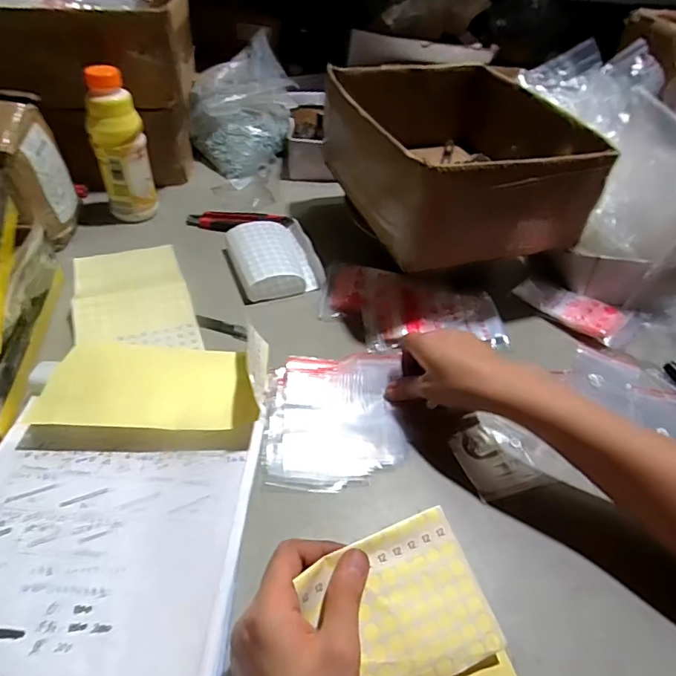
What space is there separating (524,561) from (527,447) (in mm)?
113

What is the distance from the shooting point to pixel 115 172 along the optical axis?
64.1 centimetres

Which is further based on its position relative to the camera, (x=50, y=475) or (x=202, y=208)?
(x=202, y=208)

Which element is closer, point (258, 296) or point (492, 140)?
point (258, 296)

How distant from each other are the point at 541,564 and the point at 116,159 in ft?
2.16

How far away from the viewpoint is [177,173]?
764 mm

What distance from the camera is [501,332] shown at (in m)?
0.56

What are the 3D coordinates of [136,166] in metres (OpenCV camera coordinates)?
(-0.270, -0.229, 0.645)

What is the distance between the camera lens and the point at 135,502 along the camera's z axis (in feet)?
1.27

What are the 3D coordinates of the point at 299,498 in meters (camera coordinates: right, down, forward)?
(-0.032, 0.135, 0.406)

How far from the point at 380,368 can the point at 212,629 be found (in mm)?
279

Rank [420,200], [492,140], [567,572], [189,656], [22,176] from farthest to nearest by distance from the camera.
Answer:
[492,140] > [22,176] > [420,200] > [567,572] > [189,656]

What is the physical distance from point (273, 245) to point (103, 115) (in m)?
0.26

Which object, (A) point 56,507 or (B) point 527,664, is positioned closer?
(B) point 527,664

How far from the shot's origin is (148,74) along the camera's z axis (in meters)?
0.65

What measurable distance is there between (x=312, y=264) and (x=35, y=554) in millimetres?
416

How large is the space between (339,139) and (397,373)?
12.79 inches

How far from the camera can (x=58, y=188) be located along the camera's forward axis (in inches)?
24.17

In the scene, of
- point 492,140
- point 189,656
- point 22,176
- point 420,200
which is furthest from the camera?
point 492,140

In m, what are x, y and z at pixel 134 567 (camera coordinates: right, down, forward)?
(-0.148, 0.167, 0.350)

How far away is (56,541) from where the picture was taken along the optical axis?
360 millimetres

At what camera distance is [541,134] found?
2.063 ft

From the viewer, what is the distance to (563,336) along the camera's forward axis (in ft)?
1.89
